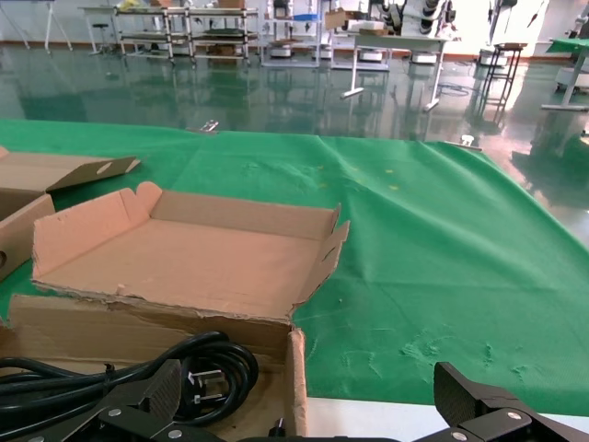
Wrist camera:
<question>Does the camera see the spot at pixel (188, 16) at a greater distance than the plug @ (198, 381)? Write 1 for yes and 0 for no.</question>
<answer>1</answer>
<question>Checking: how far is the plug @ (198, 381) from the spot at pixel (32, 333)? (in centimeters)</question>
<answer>I'd say 15.1 centimeters.</answer>
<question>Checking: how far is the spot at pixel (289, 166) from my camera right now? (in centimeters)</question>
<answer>Close to 59.0 centimeters.</answer>
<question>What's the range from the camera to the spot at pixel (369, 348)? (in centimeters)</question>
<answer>The camera is 28.8 centimeters from the spot at pixel (369, 348).</answer>
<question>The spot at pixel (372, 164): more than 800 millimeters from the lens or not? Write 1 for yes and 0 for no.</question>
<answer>0</answer>
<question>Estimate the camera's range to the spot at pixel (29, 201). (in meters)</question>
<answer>I'd estimate 0.408 meters.</answer>
